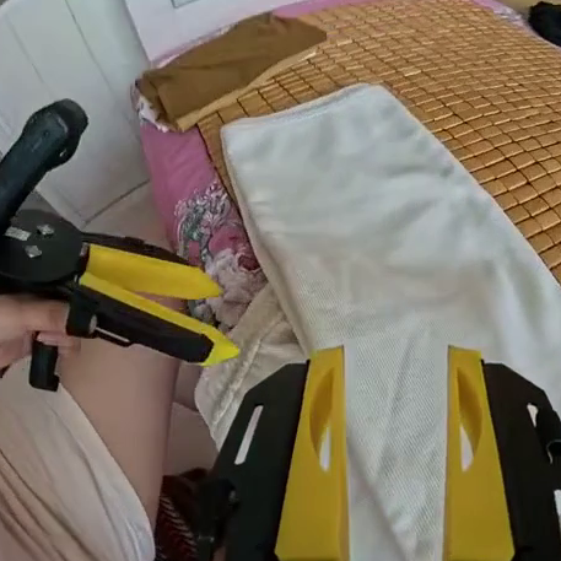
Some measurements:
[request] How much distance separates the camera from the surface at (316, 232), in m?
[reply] 0.331 meters
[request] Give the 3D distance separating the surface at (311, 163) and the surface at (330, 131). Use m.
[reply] 0.061 meters
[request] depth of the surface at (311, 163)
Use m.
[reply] 0.382 meters
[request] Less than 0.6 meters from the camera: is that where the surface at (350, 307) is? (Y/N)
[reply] Y
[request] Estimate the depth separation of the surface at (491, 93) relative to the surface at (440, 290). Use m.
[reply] 0.166 meters
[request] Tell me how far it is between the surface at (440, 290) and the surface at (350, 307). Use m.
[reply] 0.078 meters
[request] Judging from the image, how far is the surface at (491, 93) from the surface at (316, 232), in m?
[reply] 0.384 meters
